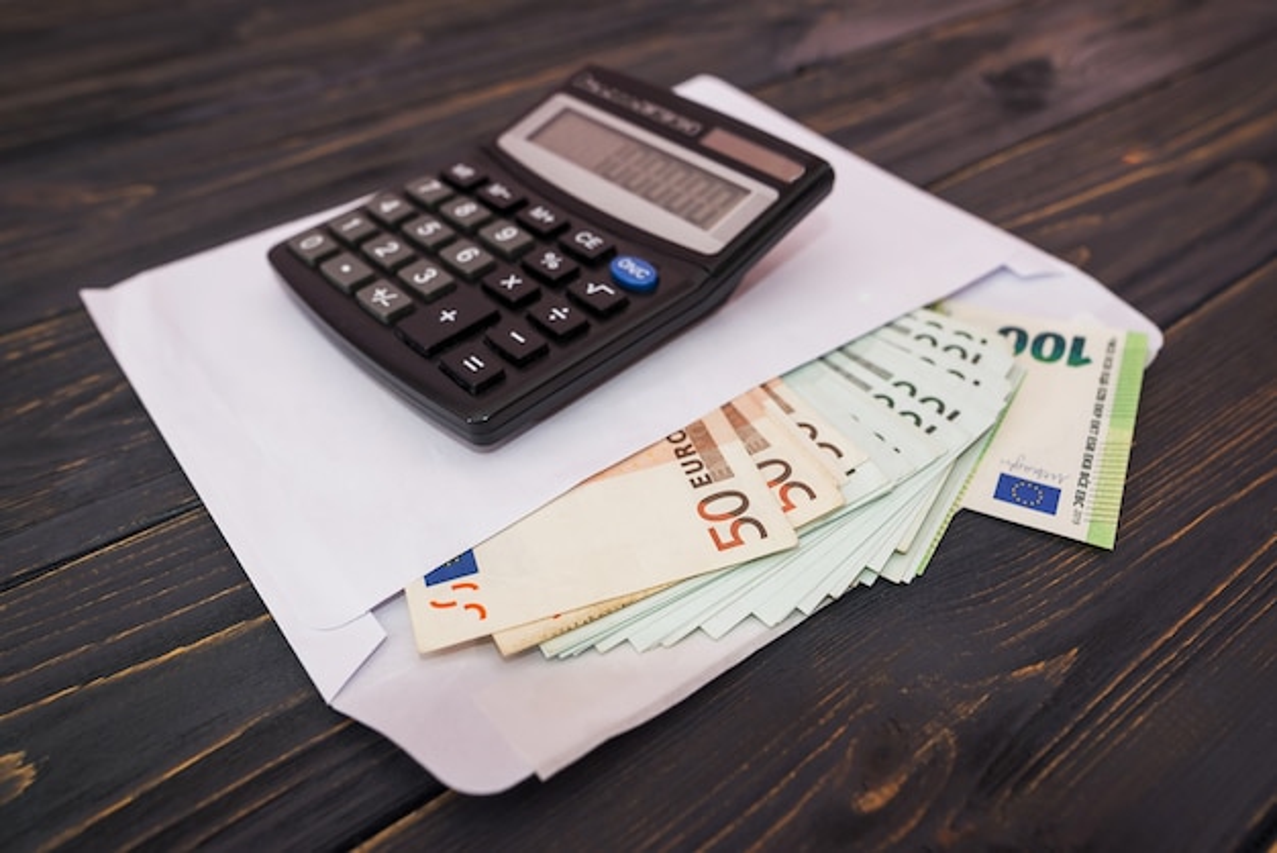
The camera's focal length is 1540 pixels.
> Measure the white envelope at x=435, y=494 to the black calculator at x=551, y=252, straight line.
about 2.9 inches
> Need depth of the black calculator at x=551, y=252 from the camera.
about 15.6 inches
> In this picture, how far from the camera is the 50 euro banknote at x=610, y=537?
about 13.8 inches
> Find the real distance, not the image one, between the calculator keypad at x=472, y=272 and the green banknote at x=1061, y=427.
about 6.0 inches
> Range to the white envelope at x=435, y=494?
about 14.3 inches
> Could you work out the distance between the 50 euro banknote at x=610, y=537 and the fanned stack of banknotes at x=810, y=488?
about 1.9 inches
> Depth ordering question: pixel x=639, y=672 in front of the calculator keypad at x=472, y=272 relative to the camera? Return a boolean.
true
